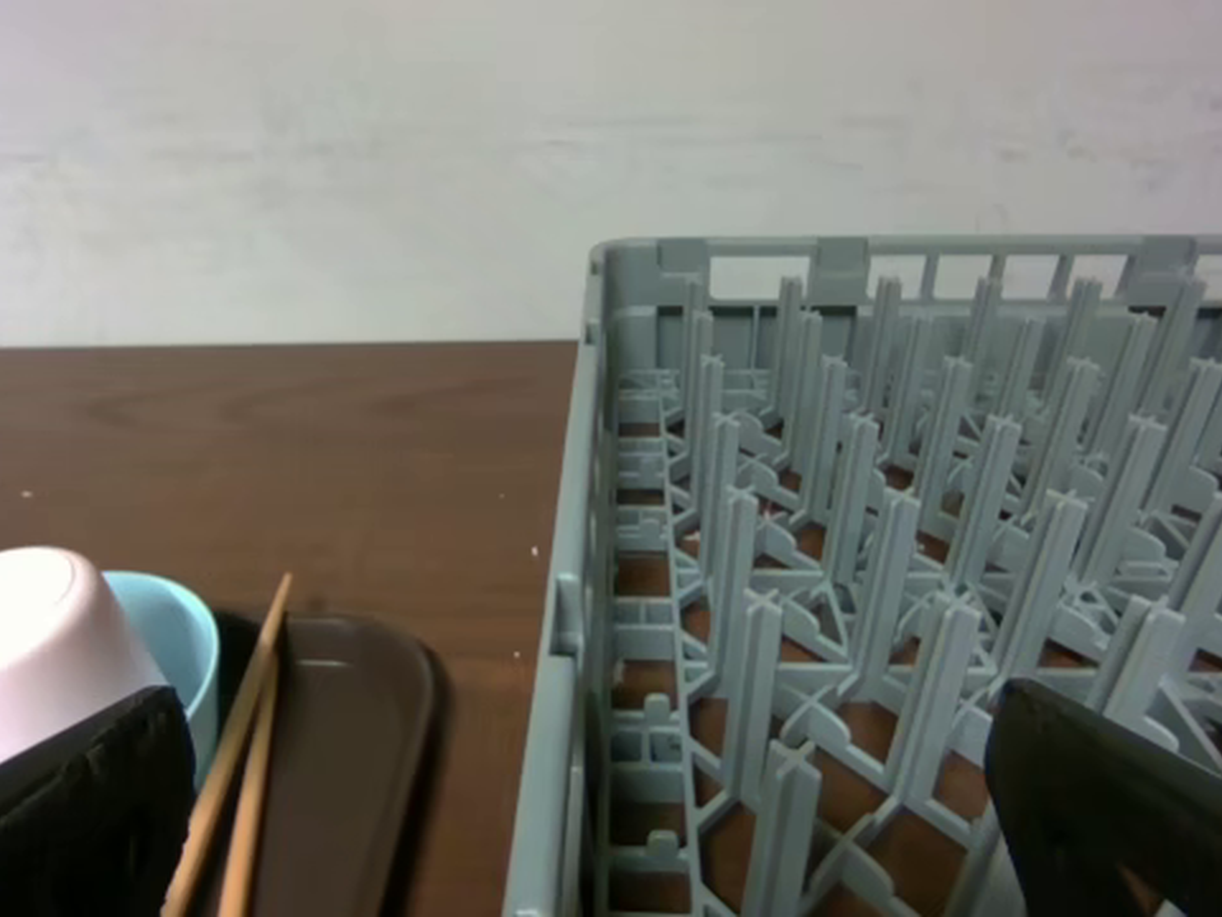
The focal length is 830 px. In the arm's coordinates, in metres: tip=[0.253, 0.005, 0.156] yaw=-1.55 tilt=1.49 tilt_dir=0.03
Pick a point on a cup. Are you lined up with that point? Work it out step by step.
Cup: at (14, 653)
Going straight down, the gripper lands: below the picture
Offset right in the picture ≈ -0.160 m
Offset up in the picture ≈ 0.105 m
Picture right, in the arm's axes = (cos(yaw), sin(yaw)) = (cos(-1.55), sin(-1.55)) = (0.021, -1.000)
Picture up, in the arm's axes = (-sin(yaw), cos(yaw)) = (1.000, 0.021)
Move = offset right * picture right + offset up * picture up = -0.160 * (0.021, -1.000) + 0.105 * (1.000, 0.021) = (0.102, 0.162) m
Target = tip + move = (0.253, 0.005) + (0.102, 0.162) = (0.355, 0.167) m
Length of the move = sqrt(0.102^2 + 0.162^2) = 0.191 m
Lined up (within 0.02 m)? 0.191 >= 0.02, so no
